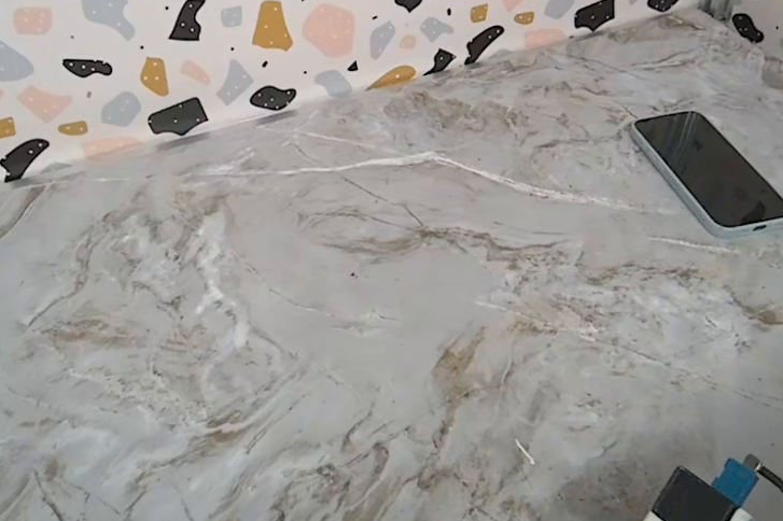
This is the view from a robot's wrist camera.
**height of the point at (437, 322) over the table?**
0.0 inches

